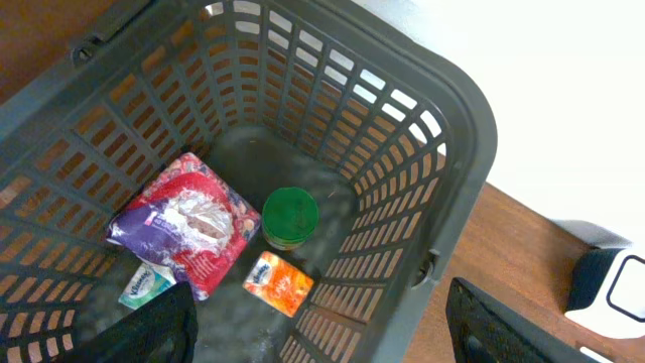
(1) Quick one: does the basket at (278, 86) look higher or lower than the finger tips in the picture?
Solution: Higher.
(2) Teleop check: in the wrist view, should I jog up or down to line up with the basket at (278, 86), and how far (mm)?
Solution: Up 5 mm.
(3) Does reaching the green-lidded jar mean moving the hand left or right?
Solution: Left.
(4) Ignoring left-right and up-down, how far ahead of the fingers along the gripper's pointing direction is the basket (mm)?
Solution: Around 320 mm.
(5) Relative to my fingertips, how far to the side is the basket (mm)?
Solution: Left 53 mm.
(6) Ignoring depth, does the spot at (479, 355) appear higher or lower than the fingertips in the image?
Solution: Lower.
